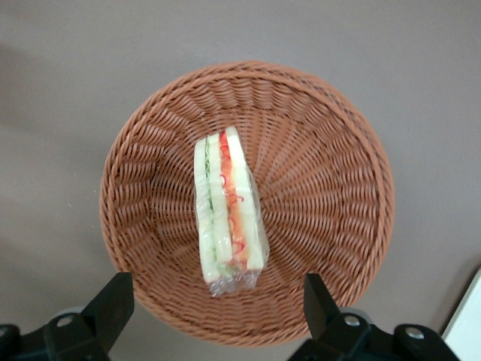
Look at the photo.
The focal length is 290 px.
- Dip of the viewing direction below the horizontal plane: 81°
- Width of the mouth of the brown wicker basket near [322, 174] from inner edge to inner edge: 27cm
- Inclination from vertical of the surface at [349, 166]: 25°
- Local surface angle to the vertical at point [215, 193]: 44°
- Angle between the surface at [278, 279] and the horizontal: 3°
